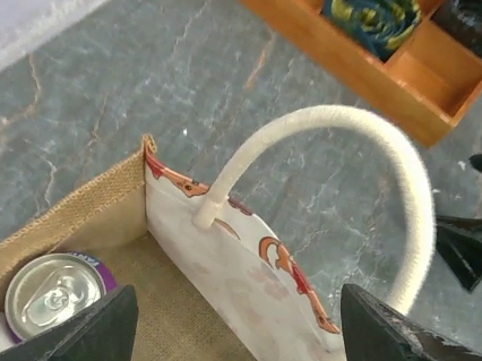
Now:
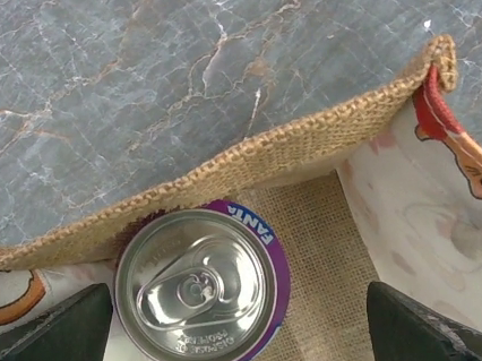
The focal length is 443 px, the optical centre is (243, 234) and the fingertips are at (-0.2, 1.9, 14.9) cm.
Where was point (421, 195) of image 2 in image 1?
[180, 212]
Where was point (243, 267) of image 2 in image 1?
[84, 282]
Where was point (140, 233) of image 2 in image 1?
[20, 272]
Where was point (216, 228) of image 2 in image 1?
[64, 264]
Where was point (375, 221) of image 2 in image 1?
[175, 247]
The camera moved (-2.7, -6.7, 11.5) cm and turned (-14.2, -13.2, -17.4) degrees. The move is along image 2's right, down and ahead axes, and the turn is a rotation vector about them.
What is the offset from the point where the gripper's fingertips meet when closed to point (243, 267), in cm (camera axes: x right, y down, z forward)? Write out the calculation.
Same point in image 1: (84, 282)
Lens distortion: small
Corrected for the turn = (84, 282) rotated by (14.2, 13.2, 17.4) degrees = (199, 140)
Shift in y = 140 − 267 = -127 px
Pixels from centre = 140 − 234 = -94 px
Depth = (focal length × move down − pixels from centre × move ahead) ÷ shift = (443 × (-6.7) − (-94) × 11.5) ÷ (-127) = (-2968.1 − (-1081)) ÷ (-127) = -1887.1 ÷ (-127) = 14.9 cm
Right of the camera = (x − centre x) × depth ÷ focal length = (243 − 243) × 14.9 ÷ 443 = 0.0 cm
Down from the camera = (y − centre y) × depth ÷ focal length = (267 − 234) × 14.9 ÷ 443 = 1.1 cm
Offset = (right, down, depth) − fingertips = (0.0, 1.1, 14.9) − (-0.2, 1.9, 14.9) = (0.2, -0.8, 0.0) cm
Is that point where the fingertips would close? maybe
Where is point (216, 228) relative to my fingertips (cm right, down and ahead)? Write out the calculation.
Same point in image 1: (64, 264)
Lens distortion: small
Corrected for the turn = (64, 264) rotated by (14.2, 13.2, 17.4) degrees = (186, 118)
Shift in y = 118 − 228 = -110 px
Pixels from centre = 118 − 234 = -116 px
Depth = (focal length × move down − pixels from centre × move ahead) ÷ shift = (443 × (-6.7) − (-116) × 11.5) ÷ (-110) = (-2968.1 − (-1334)) ÷ (-110) = -1634.1 ÷ (-110) = 14.9 cm
Right of the camera = (x − centre x) × depth ÷ focal length = (216 − 243) × 14.9 ÷ 443 = -0.9 cm
Down from the camera = (y − centre y) × depth ÷ focal length = (228 − 234) × 14.9 ÷ 443 = -0.2 cm
Offset = (right, down, depth) − fingertips = (-0.9, -0.2, 14.9) − (-0.2, 1.9, 14.9) = (-0.7, -2.1, 0.0) cm
Is that point where the fingertips would close? no
